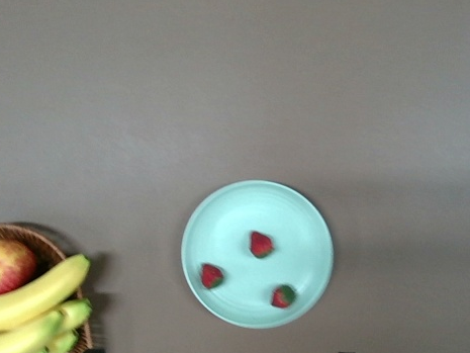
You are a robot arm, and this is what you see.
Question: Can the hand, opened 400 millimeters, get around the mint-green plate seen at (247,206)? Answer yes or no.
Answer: yes

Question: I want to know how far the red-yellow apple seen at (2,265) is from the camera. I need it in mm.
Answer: The red-yellow apple seen at (2,265) sits about 485 millimeters away.

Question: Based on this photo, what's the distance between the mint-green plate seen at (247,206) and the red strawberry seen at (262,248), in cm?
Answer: Roughly 6.1 centimeters.

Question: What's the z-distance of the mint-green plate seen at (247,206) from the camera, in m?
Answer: Close to 0.530 meters.

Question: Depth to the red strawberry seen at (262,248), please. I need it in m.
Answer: That's 0.513 meters.

